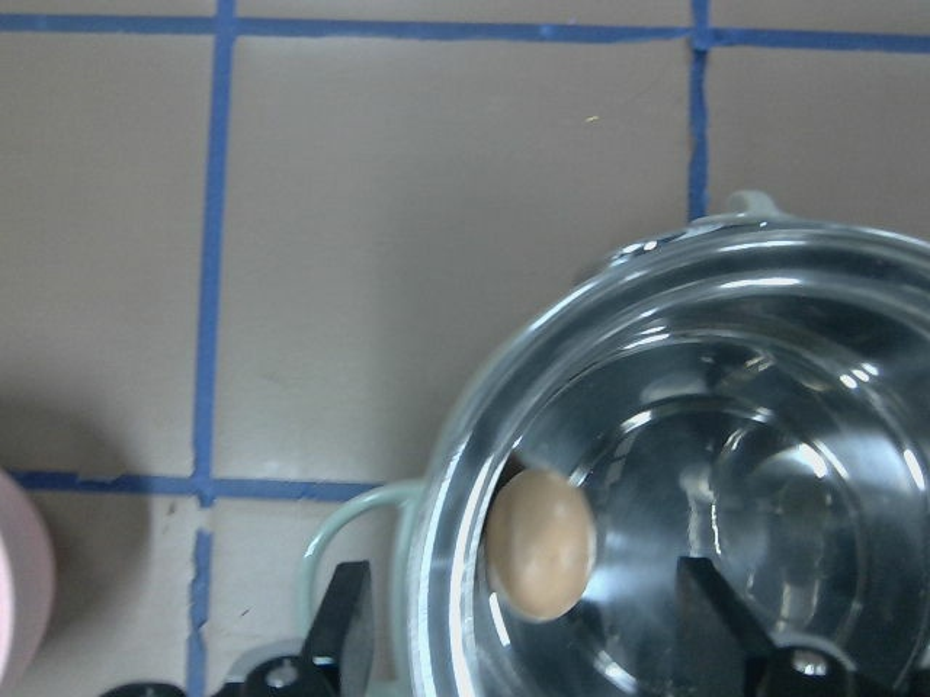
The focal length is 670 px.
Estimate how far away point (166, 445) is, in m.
0.35
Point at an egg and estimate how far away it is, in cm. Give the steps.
Position in the image: (541, 540)
Endpoints: (539, 469), (539, 620)
Size in the image = 620 - 469 = 151 px
Physical size ~ 5.8 cm
Distance = focal length * physical size / size in the image = 670 * 5.8 / 151 = 25.7 cm
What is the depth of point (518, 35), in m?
0.35
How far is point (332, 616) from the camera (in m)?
0.13
